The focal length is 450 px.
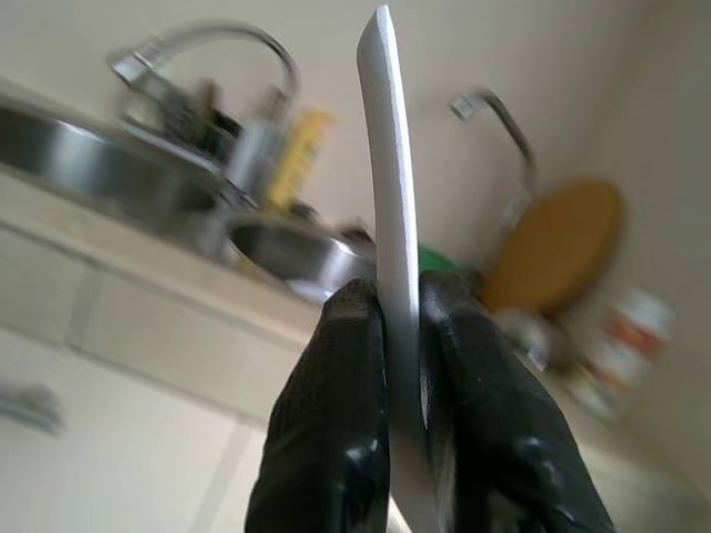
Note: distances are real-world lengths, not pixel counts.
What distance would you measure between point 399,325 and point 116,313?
29.4 cm

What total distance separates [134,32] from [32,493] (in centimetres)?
75.1

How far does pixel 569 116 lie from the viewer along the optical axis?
0.843 meters

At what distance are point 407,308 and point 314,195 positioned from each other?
782 millimetres

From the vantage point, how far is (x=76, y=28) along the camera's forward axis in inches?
31.53

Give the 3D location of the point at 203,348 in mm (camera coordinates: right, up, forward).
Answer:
(-107, -61, 317)

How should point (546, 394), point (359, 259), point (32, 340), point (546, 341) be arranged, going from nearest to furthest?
point (546, 394) < point (32, 340) < point (546, 341) < point (359, 259)

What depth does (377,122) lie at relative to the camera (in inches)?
3.20

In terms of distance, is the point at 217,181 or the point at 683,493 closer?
the point at 683,493

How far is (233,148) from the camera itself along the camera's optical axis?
0.779m

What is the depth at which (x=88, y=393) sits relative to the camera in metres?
0.326

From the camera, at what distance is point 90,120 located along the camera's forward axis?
2.690 feet

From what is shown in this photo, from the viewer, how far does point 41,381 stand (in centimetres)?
32.4

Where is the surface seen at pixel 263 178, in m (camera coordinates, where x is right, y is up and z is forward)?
(-0.160, 0.145, 0.781)

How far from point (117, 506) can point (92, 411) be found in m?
0.081

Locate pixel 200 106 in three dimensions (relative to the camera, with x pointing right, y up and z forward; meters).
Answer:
(-0.266, 0.266, 0.768)

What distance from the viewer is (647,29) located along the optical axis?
2.685ft

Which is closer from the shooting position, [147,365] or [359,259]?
[147,365]

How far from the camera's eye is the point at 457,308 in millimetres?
73

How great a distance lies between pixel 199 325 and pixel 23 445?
165 millimetres

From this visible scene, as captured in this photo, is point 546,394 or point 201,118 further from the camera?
point 201,118

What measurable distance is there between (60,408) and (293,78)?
2.033 ft

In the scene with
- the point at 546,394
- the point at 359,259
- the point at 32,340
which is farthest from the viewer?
the point at 359,259
